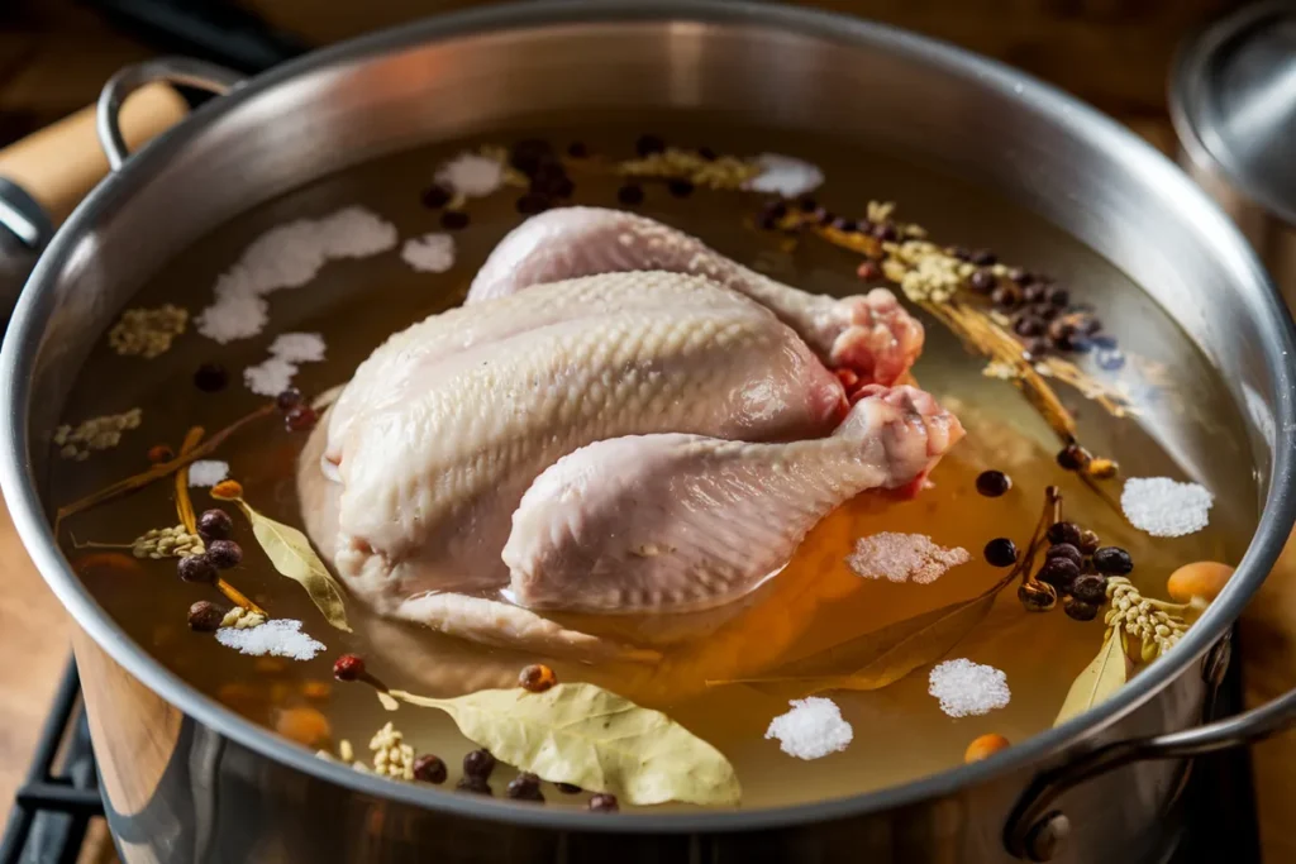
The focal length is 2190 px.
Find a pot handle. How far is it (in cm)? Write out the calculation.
Location: (148, 76)
Endpoints: (95, 125), (223, 66)
Size in pixels = √((223 − 95)² + (125 − 66)²) = 141 px
True size ≈ 4.5 cm
Depth = focal length × true size / size in pixels = 2190 × 4.5 / 141 = 69.9 cm
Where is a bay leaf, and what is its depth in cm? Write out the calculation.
Location: (592, 743)
Endpoints: (392, 691), (738, 781)
Size in pixels = √((738 − 392)² + (781 − 691)²) = 358 px
True size ≈ 9.3 cm
Depth = focal length × true size / size in pixels = 2190 × 9.3 / 358 = 56.9 cm
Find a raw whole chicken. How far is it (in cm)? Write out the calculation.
Location: (609, 435)
Endpoints: (304, 507), (910, 363)
Size in pixels = √((910 − 304)² + (507 − 363)²) = 623 px
True size ≈ 17.0 cm
Depth = focal length × true size / size in pixels = 2190 × 17.0 / 623 = 59.8 cm
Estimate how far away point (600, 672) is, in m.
0.591
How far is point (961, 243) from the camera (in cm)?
73.9
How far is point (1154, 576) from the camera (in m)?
0.622
